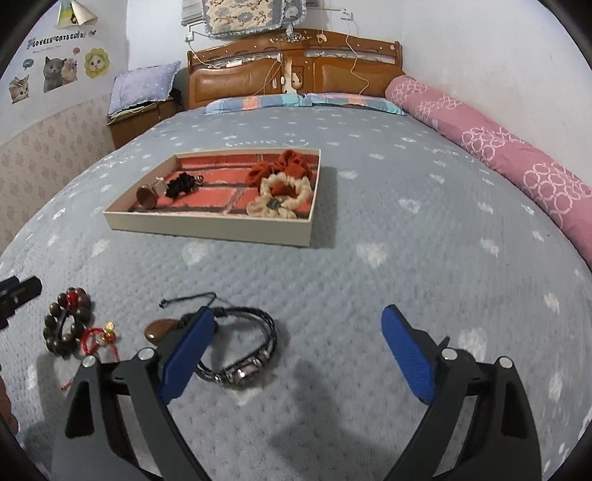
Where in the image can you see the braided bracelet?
[244, 352]

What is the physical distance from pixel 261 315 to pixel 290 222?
99 mm

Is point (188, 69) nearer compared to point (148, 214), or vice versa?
point (148, 214)

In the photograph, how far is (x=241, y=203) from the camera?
1.053 feet

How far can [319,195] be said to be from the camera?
344 millimetres

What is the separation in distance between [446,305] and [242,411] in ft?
0.659

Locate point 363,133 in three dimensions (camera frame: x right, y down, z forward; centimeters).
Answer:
(22.5, -36.4, 67.7)

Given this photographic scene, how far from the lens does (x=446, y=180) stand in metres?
0.402

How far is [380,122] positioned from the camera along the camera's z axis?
0.881 metres

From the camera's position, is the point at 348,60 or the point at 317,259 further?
the point at 348,60

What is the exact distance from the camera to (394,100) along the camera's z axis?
123.8 cm

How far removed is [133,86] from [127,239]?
6.325ft

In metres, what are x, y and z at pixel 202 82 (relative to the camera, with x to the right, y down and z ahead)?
(-0.763, -1.305, 1.397)

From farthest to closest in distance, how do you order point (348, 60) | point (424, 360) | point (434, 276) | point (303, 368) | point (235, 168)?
point (348, 60) → point (235, 168) → point (434, 276) → point (303, 368) → point (424, 360)

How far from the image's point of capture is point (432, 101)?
0.953 m

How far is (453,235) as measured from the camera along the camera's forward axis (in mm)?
260

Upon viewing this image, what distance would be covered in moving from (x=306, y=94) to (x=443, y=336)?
153.2cm

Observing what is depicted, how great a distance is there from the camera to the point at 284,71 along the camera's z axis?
1.386 meters

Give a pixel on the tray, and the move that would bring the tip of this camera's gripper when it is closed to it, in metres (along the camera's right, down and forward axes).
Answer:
(207,231), offset (-0.106, -0.050, 0.126)
